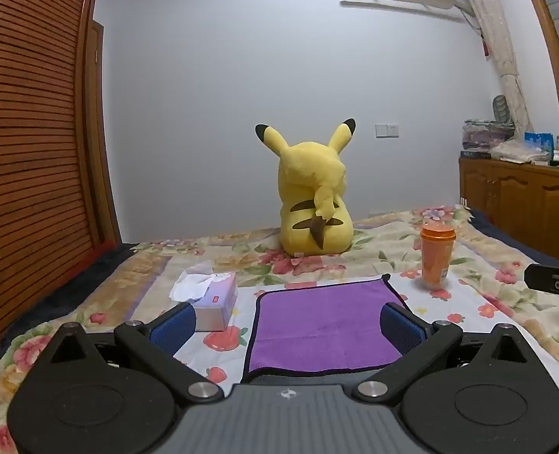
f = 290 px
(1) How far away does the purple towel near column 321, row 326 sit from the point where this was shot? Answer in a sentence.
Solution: I'd say 48 cm.
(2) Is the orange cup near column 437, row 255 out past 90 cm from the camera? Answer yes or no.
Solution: no
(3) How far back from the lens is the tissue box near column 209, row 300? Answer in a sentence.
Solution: Its depth is about 50 cm.
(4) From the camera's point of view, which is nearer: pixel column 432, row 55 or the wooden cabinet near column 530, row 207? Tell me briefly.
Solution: The wooden cabinet near column 530, row 207.
